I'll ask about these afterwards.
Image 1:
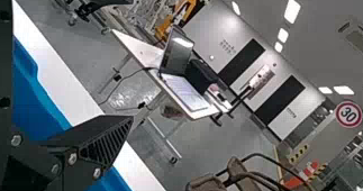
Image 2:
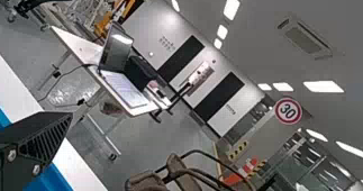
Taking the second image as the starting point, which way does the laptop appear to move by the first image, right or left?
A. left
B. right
B
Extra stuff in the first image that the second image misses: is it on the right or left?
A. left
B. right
A
